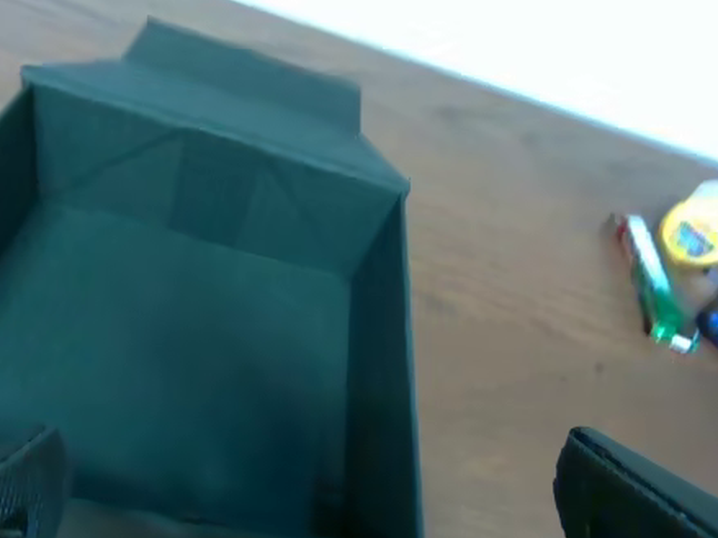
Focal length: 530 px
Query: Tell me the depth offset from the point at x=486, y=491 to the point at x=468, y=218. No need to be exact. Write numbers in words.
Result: fifteen centimetres
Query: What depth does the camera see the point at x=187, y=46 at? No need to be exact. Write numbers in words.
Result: forty-four centimetres
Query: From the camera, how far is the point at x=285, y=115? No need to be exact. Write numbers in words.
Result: forty-two centimetres
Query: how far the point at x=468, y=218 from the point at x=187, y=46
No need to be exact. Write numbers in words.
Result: twenty-eight centimetres
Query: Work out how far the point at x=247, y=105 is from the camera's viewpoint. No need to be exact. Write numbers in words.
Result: forty-two centimetres
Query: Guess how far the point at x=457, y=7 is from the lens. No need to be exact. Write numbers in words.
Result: fifty-five centimetres
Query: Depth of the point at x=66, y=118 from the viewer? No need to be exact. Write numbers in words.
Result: twenty-five centimetres
